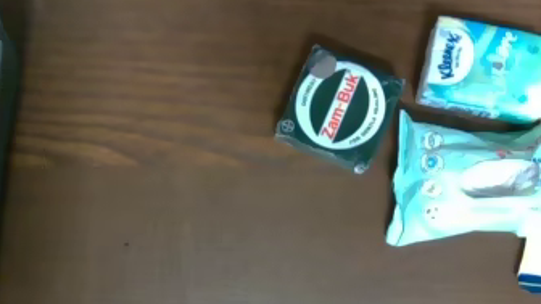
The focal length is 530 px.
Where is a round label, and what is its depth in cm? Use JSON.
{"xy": [338, 102], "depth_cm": 32.6}
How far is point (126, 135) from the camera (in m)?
0.359
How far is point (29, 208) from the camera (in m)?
0.360
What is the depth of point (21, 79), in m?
0.367
